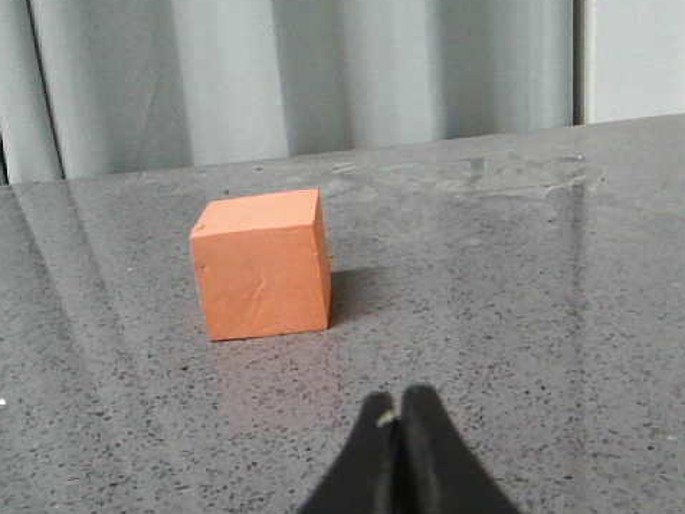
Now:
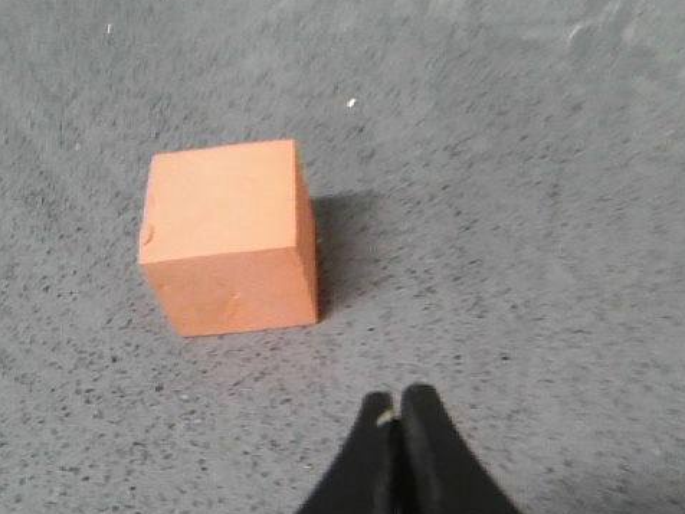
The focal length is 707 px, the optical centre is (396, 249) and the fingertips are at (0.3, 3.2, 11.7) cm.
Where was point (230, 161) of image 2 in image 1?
[269, 199]
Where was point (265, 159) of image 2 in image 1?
[295, 196]
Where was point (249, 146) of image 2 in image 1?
[285, 193]
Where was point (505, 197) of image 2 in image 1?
[492, 263]
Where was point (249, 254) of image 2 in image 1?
[276, 232]
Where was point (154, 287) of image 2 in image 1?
[196, 274]
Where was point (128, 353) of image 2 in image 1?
[162, 353]
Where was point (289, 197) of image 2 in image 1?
[311, 207]
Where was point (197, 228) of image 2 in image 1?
[238, 222]
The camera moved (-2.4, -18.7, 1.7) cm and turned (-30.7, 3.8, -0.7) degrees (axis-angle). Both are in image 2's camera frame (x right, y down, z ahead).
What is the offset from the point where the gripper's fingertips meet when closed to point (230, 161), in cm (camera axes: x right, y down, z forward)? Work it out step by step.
Match in image 1: (269, 199)
Lens distortion: small
Without the rotation = (269, 199) rotated by (30.7, -3.8, 0.7) degrees = (189, -249)
Parallax in y = -249 - 161 = -410 px
Pixels from centre = -249 - 249 = -498 px
Depth = (focal length * move down - pixels from centre * move ahead) / parallax = (707 * (-18.7) - (-498) * 1.7) / (-410) = (-13220.9 - (-846.6)) / (-410) = -12374.3 / (-410) = 30.2 cm
Right of the camera = (x - centre x) * depth / focal length = (230 - 396) * 30.2 / 707 = -7.1 cm
Down from the camera = (y - centre y) * depth / focal length = (161 - 249) * 30.2 / 707 = -3.8 cm
Offset = (right, down, depth) - fingertips = (-7.1, -3.8, 30.2) - (0.3, 3.2, 11.7) = (-7.4, -7.0, 18.5) cm
Between the fingers? no
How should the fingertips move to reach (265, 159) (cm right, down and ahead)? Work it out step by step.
Match in image 1: (295, 196)
Lens distortion: small
Without the rotation = (295, 196) rotated by (30.7, -3.8, 0.7) degrees = (221, -252)
Parallax in y = -252 - 159 = -411 px
Pixels from centre = -252 - 249 = -501 px
Depth = (focal length * move down - pixels from centre * move ahead) / parallax = (707 * (-18.7) - (-501) * 1.7) / (-411) = (-13220.9 - (-851.7)) / (-411) = -12369.2 / (-411) = 30.1 cm
Right of the camera = (x - centre x) * depth / focal length = (265 - 396) * 30.1 / 707 = -5.6 cm
Down from the camera = (y - centre y) * depth / focal length = (159 - 249) * 30.1 / 707 = -3.8 cm
Offset = (right, down, depth) - fingertips = (-5.6, -3.8, 30.1) - (0.3, 3.2, 11.7) = (-5.9, -7.0, 18.4) cm
Between the fingers? no
